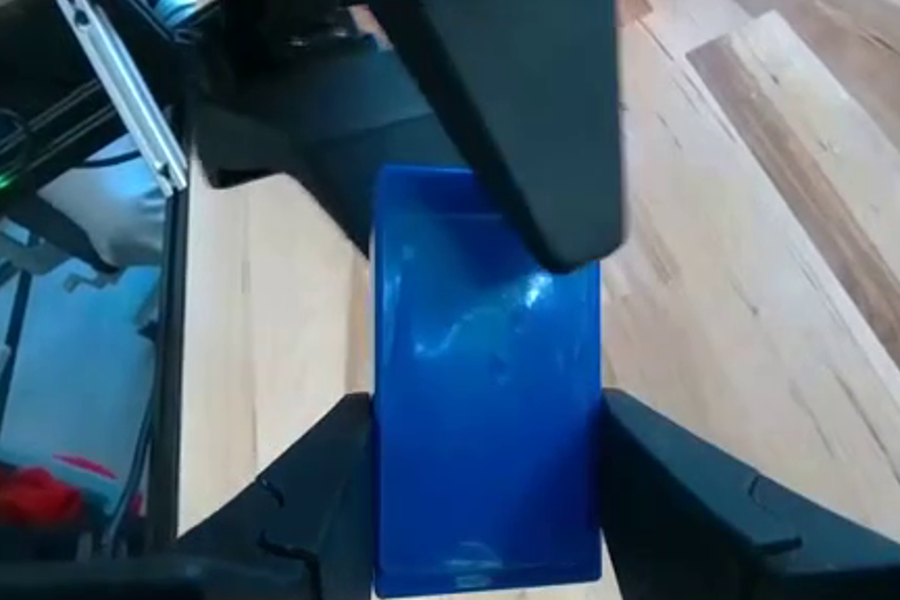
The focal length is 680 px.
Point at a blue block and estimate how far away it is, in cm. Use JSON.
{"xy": [490, 388], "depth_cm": 10.1}
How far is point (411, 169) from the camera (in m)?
0.102
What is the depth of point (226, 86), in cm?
15.1
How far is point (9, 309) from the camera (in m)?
2.139
